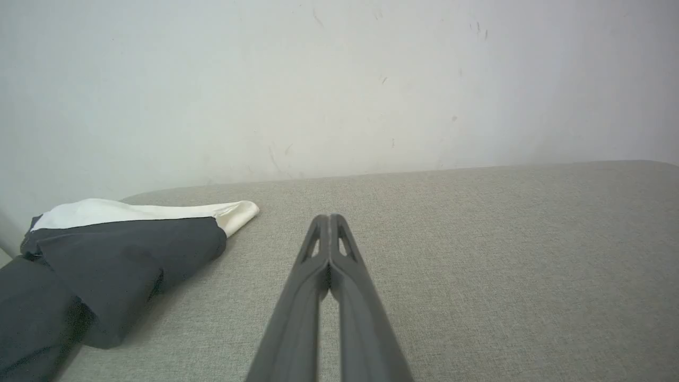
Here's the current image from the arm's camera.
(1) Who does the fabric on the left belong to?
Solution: Can't tell from the photo.
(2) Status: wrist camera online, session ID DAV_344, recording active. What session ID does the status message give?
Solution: DAV_344
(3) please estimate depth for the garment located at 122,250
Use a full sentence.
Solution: The depth of the garment located at 122,250 is 8.9 inches.
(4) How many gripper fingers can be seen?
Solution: There are two gripper fingers.
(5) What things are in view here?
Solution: A gripper, a bundle of dark and white fabric, a grey textured surface and a pale wall with some marks.
